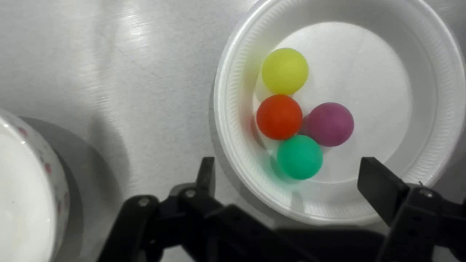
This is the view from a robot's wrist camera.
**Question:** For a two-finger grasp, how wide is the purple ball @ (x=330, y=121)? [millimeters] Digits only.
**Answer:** 37

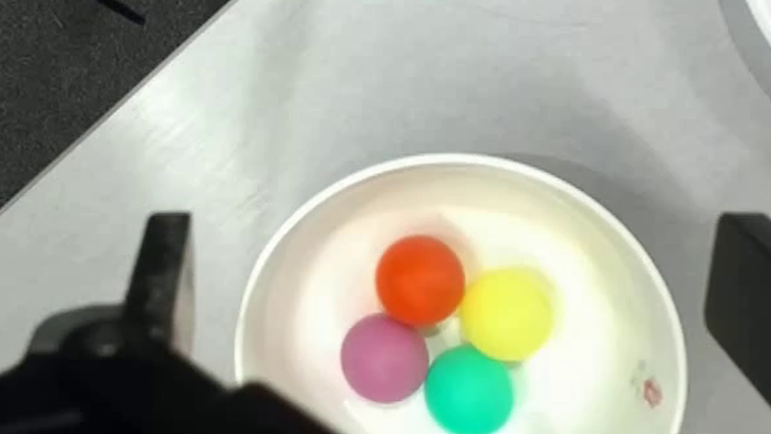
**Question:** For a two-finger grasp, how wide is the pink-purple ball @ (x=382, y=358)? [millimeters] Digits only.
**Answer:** 38

